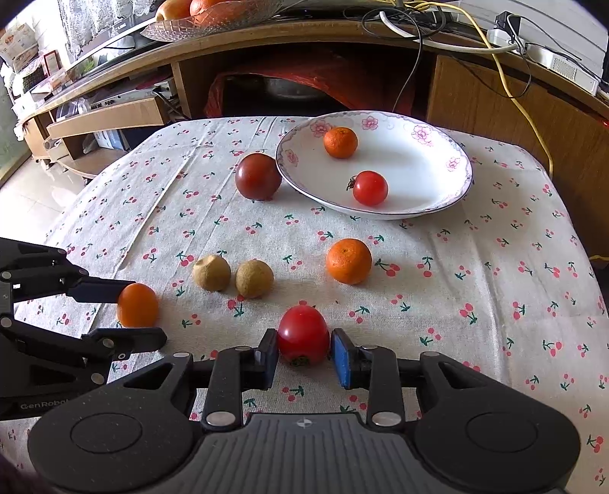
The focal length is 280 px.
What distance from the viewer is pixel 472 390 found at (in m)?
0.06

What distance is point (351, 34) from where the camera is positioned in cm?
25.9

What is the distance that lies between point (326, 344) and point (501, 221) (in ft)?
0.68

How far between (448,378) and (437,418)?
2.6 cm

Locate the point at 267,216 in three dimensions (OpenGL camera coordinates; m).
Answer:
(-0.033, 0.045, -0.241)

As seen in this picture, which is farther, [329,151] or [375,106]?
[375,106]

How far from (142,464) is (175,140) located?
1.341ft

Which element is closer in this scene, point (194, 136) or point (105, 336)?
point (105, 336)

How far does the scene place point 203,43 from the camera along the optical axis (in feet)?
0.95

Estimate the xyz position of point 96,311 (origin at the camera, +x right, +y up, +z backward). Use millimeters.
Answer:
(-174, -36, -187)

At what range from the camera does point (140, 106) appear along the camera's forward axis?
38.1cm

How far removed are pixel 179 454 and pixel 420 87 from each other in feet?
1.92

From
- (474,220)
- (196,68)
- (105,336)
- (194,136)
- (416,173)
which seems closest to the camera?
(105,336)

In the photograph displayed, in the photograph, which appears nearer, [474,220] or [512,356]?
[512,356]

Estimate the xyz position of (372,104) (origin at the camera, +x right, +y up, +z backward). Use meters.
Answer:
(0.109, 0.270, -0.402)

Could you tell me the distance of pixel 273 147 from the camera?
12.08 inches

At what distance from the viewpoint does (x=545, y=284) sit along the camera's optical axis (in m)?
0.17

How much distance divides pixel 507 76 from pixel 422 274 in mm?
288

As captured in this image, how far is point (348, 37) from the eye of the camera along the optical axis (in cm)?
27.0

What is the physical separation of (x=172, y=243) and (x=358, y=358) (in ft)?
0.64

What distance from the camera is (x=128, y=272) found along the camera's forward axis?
209mm

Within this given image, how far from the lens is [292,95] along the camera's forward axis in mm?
429

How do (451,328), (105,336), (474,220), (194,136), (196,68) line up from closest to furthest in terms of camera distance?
(105,336)
(451,328)
(474,220)
(194,136)
(196,68)
